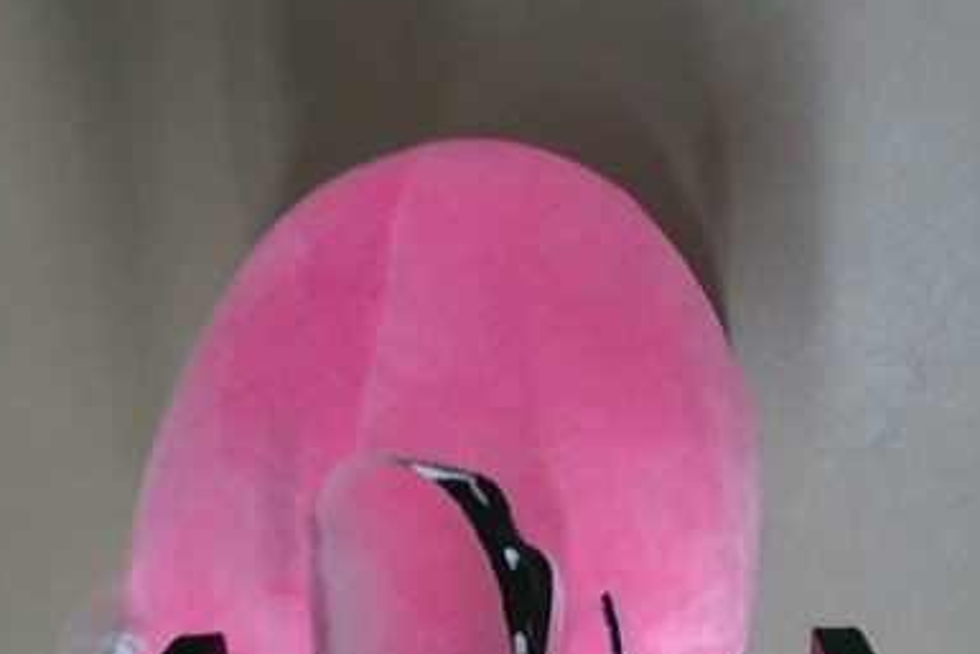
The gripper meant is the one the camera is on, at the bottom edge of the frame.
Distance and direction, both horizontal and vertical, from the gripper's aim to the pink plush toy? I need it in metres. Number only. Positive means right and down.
[-0.011, -0.029]

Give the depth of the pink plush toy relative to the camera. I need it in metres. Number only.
0.162

